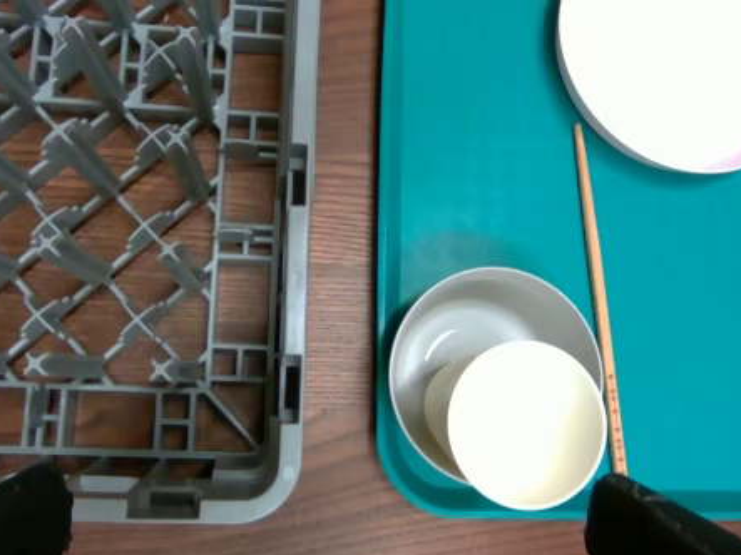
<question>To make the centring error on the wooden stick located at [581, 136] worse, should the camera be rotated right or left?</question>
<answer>left</answer>
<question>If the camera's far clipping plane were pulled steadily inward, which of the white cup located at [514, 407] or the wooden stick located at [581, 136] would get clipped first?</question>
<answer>the wooden stick</answer>
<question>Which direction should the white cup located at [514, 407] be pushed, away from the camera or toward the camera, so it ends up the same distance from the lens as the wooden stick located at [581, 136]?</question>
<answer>away from the camera</answer>
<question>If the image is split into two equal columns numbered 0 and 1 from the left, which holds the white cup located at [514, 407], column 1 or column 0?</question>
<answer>column 1</answer>
